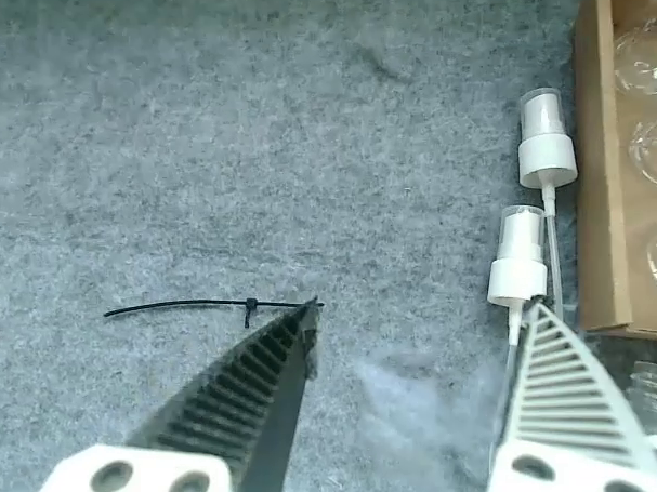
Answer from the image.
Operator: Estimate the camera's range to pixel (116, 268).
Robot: 25.1 cm
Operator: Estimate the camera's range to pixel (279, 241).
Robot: 23.9 cm
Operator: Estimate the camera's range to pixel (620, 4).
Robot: 22.2 cm
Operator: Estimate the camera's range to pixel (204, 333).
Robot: 23.5 cm
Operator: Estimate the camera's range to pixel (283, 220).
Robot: 24.1 cm
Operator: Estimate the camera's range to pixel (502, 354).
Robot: 21.0 cm
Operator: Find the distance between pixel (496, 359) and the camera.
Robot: 21.0 cm
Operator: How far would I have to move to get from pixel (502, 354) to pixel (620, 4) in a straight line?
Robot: 16.8 cm
